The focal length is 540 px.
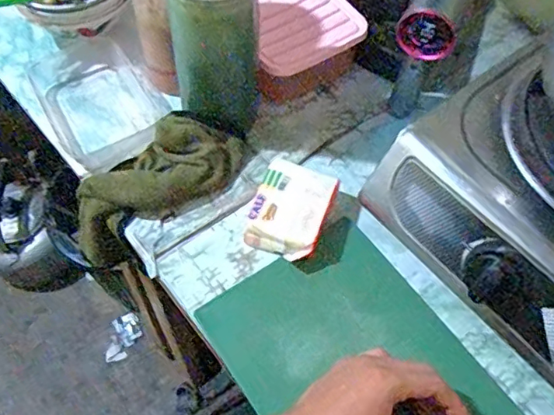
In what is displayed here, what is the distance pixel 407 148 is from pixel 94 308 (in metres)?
0.998

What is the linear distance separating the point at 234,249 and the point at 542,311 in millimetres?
276

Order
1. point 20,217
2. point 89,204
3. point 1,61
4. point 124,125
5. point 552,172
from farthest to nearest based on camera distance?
point 20,217 > point 1,61 > point 124,125 > point 89,204 > point 552,172

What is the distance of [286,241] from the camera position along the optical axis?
530 mm

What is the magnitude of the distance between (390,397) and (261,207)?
214 mm

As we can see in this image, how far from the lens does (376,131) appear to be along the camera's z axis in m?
0.637

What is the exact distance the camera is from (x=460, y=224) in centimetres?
49.6

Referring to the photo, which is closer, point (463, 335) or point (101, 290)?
point (463, 335)

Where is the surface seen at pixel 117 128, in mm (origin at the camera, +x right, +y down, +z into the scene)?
(-185, -92, 618)

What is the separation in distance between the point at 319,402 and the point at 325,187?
8.55 inches

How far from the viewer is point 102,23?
664 millimetres

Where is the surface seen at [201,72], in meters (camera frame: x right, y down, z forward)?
(-0.077, -0.138, 0.548)

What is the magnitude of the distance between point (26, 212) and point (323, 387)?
39.48 inches

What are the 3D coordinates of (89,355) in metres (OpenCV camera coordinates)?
(-0.439, 0.348, 1.249)

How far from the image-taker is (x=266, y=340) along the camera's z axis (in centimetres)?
51.6

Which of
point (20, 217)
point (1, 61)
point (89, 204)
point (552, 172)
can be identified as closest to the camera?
point (552, 172)

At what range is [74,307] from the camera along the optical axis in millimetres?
1273

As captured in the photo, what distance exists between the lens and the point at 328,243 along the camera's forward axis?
549 mm

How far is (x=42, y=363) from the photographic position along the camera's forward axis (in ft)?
4.031

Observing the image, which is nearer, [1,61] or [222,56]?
[222,56]

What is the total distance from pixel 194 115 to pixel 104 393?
87.8 centimetres

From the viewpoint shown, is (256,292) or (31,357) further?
(31,357)

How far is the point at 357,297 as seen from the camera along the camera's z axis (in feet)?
1.759
